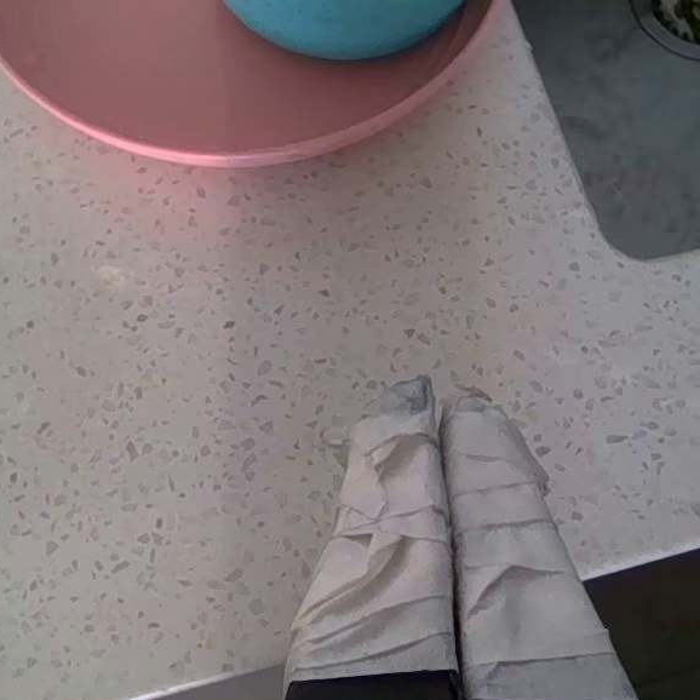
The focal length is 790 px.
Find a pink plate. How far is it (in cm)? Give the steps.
Pixel: (149, 70)
Opposite edges: (17, 83), (445, 83)
Size in pixels = 445 - 17 = 428 px
Actual size ≈ 14.6 cm
Distance = focal length × actual size / size in pixels = 790 × 14.6 / 428 = 26.9 cm
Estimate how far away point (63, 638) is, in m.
0.25
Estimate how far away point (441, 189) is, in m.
0.29
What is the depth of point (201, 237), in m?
0.28
